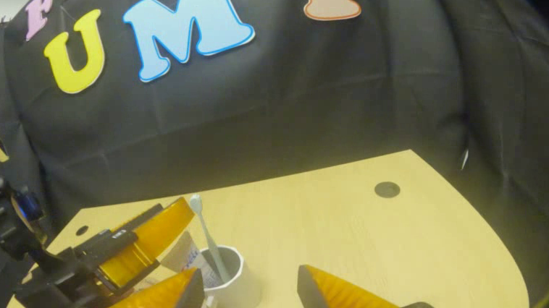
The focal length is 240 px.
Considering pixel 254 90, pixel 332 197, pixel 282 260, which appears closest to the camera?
pixel 282 260

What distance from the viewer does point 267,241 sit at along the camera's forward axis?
368 mm

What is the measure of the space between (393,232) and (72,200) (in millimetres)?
1156

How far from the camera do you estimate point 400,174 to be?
1.468 ft

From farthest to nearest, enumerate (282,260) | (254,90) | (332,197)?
(254,90)
(332,197)
(282,260)

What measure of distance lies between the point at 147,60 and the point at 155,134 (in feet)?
0.826

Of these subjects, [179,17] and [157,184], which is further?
[157,184]

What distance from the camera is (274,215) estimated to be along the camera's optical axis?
0.432 metres

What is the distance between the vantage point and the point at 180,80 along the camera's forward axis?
0.552 m

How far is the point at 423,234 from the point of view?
29.2cm

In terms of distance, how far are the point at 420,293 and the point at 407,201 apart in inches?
8.02

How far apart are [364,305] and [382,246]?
25.7 centimetres

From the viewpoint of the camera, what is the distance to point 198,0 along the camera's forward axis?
457 millimetres

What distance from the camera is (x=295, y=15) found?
1.552 feet

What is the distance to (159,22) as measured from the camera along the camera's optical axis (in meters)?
0.483

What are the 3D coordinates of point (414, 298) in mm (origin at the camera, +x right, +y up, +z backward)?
(189, -202, -199)

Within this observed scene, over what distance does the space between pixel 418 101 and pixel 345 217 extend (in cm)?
42.9

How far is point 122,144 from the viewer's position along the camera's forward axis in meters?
0.626

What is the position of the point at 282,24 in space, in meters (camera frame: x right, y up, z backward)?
(0.028, 0.359, -0.484)

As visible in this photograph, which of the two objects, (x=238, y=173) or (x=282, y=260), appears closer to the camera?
(x=282, y=260)

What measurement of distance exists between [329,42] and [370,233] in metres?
0.485

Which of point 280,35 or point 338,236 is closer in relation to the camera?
point 338,236

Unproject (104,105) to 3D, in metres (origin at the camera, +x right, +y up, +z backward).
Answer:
(-0.529, 0.187, -0.578)
